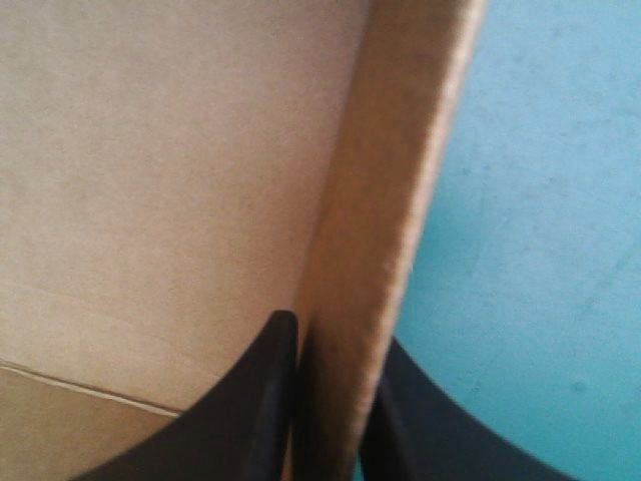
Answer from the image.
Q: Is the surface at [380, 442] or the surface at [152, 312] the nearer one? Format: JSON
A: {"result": "surface at [380, 442]"}
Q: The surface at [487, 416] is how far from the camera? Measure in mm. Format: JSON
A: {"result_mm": 186}
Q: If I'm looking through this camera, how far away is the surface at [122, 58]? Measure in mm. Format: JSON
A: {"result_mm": 171}
